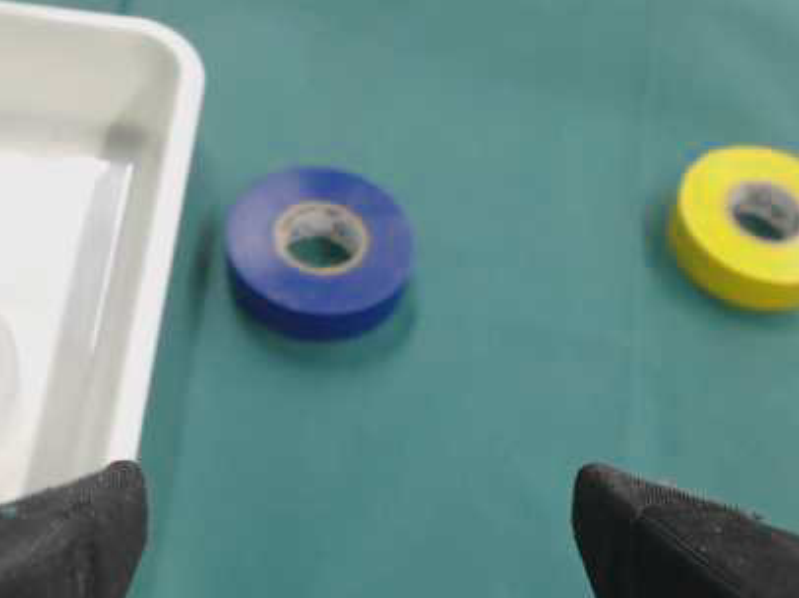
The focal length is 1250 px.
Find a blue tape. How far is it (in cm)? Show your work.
Position in the image: (304, 299)
Opposite edges: (227, 253), (412, 253)
Size in the image = 412 - 227 = 185 px
Actual size ≈ 7.2 cm
Distance = focal length × actual size / size in the image = 1250 × 7.2 / 185 = 48.6 cm
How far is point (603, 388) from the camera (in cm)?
49.1
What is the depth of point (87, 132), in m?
0.526
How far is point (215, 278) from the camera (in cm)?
49.7
